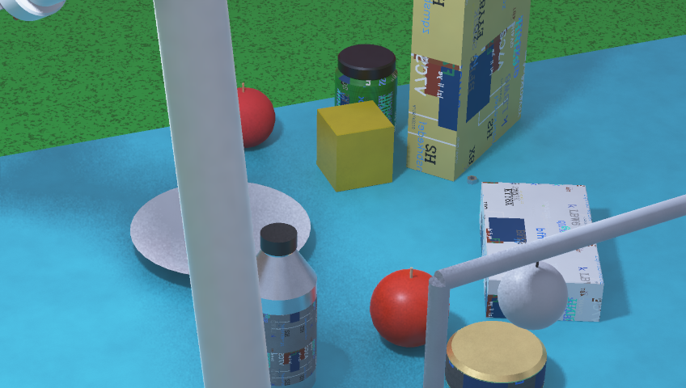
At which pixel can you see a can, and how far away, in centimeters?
[495,357], 128.6 centimeters

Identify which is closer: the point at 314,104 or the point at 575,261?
the point at 575,261

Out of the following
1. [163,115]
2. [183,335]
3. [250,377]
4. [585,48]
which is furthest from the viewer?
[585,48]

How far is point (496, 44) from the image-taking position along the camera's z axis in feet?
5.245

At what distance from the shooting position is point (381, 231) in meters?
1.518

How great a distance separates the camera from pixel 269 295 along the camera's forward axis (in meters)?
1.237

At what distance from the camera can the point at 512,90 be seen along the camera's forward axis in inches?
66.07

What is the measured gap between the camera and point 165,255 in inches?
57.40

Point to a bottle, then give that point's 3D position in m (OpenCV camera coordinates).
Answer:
(288, 308), at (-0.044, 0.093, 1.242)

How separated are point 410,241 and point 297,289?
284 millimetres

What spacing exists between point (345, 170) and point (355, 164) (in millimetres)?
12

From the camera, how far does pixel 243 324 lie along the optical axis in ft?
3.110

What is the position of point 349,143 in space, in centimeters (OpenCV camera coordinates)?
(0.7, -5.1, 155.6)

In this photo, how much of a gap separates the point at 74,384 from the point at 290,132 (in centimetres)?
48.2

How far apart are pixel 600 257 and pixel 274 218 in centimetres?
32.1

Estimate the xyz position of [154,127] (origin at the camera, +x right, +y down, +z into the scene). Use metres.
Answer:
(-0.405, -0.144, 3.304)

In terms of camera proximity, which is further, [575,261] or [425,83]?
[425,83]

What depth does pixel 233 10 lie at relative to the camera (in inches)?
150.74

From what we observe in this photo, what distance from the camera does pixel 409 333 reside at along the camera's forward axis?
132.2 cm
